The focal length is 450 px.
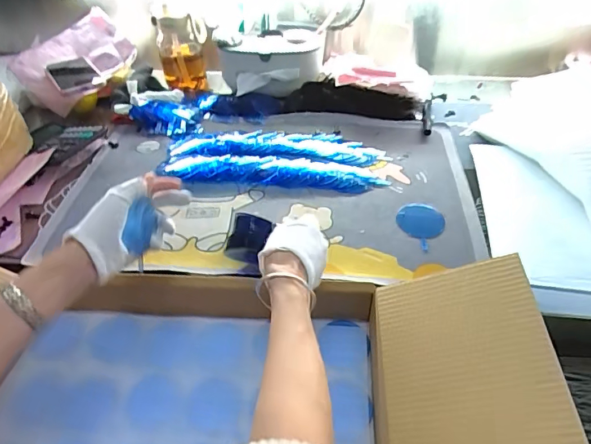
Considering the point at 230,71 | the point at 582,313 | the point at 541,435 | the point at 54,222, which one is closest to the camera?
the point at 541,435

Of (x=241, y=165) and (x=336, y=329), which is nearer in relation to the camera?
(x=336, y=329)

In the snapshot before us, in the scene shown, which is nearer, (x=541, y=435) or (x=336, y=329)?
(x=541, y=435)

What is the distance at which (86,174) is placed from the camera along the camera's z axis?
0.751 meters

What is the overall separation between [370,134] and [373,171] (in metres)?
0.101

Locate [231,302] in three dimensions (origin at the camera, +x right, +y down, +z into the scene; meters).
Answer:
(-0.081, 0.103, 0.569)

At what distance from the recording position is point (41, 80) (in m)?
0.862

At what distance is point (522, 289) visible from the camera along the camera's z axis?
438mm

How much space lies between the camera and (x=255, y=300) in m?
0.561

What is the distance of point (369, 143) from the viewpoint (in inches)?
29.93

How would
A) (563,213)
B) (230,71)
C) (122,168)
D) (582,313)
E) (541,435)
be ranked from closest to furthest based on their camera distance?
(541,435), (582,313), (563,213), (122,168), (230,71)

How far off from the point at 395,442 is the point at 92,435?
1.105 feet

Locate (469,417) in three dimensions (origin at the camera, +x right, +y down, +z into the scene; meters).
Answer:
(0.158, 0.177, 0.406)

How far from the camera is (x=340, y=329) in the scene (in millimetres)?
573

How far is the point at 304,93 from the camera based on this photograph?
0.842m

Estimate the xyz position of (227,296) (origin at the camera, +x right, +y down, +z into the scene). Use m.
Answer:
(-0.086, 0.093, 0.563)

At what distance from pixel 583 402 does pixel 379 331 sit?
0.304 meters

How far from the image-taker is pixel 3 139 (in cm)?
67.7

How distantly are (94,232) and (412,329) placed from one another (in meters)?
0.345

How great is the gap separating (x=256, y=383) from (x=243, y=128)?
0.469m

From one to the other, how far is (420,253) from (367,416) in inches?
8.27

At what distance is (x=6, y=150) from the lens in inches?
27.12

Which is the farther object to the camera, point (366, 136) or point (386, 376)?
point (366, 136)
